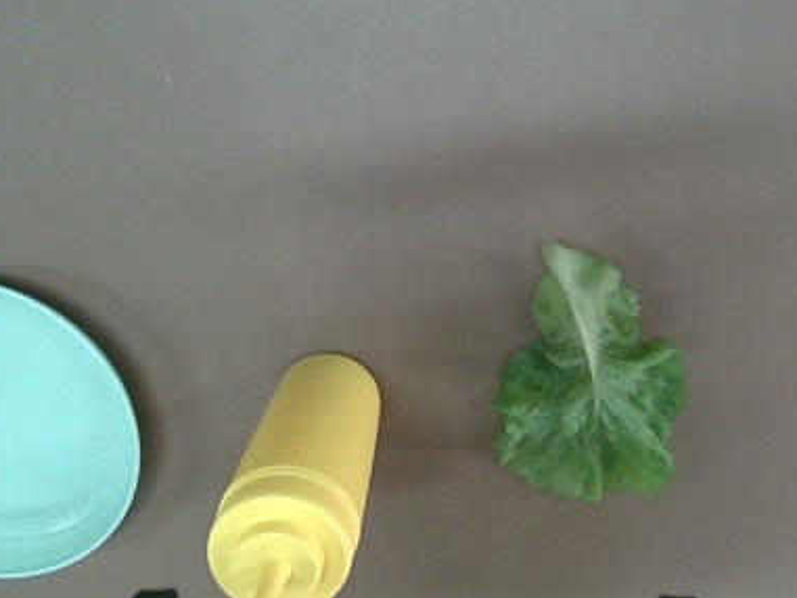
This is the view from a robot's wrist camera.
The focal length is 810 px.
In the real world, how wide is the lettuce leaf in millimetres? 110 mm.
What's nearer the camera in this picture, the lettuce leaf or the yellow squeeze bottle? The yellow squeeze bottle.
